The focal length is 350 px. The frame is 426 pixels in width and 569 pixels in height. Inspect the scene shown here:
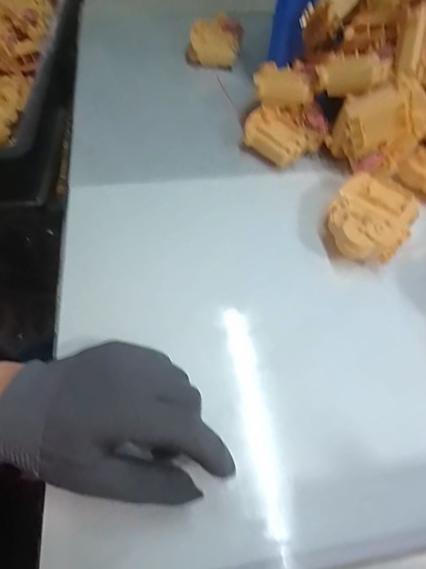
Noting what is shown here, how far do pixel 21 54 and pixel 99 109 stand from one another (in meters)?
0.179

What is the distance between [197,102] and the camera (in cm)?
44.6

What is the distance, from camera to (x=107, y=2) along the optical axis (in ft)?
1.820

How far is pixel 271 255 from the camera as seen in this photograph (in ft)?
1.197

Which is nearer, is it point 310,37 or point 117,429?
point 117,429

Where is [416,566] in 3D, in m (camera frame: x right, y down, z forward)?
(0.088, 0.123, 0.151)

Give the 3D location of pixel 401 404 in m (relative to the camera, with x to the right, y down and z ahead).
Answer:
(0.152, 0.096, 0.280)

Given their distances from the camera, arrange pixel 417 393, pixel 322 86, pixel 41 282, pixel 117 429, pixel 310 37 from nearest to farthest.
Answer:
pixel 117 429
pixel 417 393
pixel 322 86
pixel 310 37
pixel 41 282

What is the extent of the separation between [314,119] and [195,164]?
5.45 inches

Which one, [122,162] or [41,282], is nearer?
[122,162]

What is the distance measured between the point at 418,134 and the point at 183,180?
234mm

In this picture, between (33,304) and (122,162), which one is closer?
(122,162)

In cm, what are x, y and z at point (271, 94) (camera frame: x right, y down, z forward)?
(6.3, -20.5, 37.4)

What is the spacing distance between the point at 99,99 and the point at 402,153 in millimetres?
359

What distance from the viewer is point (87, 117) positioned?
0.422 meters

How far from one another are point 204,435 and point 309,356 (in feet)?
0.586

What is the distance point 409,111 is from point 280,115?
0.412 feet

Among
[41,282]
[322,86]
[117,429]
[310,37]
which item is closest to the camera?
[117,429]

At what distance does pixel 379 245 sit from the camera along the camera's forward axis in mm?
296

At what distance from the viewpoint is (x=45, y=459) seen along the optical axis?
187mm

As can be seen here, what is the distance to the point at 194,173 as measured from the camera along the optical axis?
14.63 inches

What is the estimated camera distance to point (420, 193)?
14.48 inches

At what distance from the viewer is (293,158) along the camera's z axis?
375 mm
